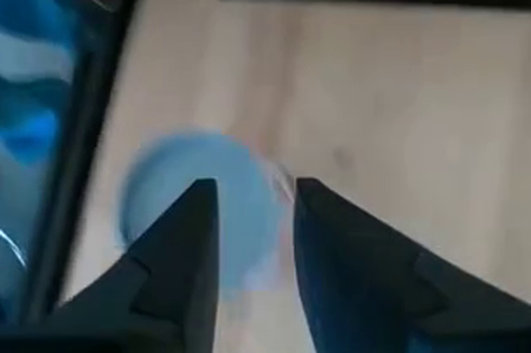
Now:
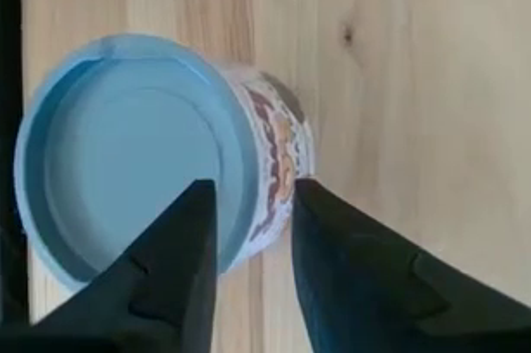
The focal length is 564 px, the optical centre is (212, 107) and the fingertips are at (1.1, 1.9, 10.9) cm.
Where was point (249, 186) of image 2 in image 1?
[260, 238]
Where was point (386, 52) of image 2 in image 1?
[365, 172]
